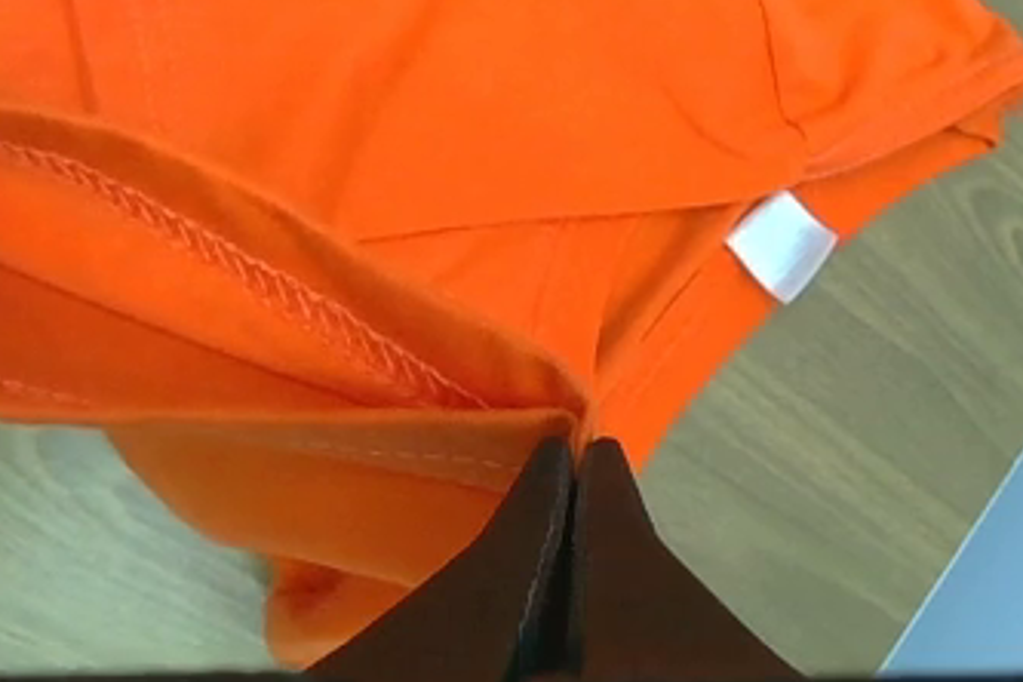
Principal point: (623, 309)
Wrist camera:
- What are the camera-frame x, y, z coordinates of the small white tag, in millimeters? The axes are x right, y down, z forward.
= 46, -21, 364
